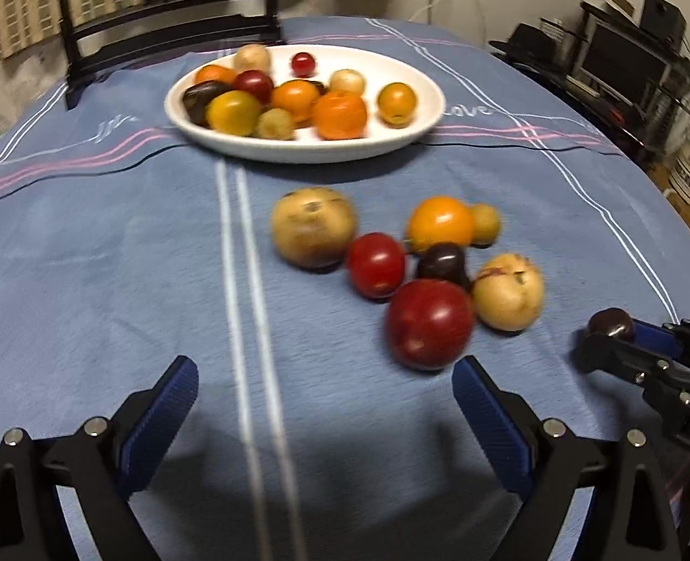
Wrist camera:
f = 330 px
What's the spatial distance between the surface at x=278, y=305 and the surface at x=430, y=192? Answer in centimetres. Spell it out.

Thirteen centimetres.

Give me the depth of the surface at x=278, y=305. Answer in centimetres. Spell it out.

Sixteen centimetres.

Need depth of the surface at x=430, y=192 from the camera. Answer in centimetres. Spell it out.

Twenty-two centimetres.

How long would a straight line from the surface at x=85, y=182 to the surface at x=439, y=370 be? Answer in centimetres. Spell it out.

Twenty-nine centimetres.

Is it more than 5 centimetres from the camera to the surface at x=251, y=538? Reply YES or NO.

YES.

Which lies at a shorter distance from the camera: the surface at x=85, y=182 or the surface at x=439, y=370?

The surface at x=439, y=370.

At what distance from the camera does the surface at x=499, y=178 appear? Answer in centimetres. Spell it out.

Twenty-four centimetres.

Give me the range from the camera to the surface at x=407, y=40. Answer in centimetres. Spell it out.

Forty-six centimetres.

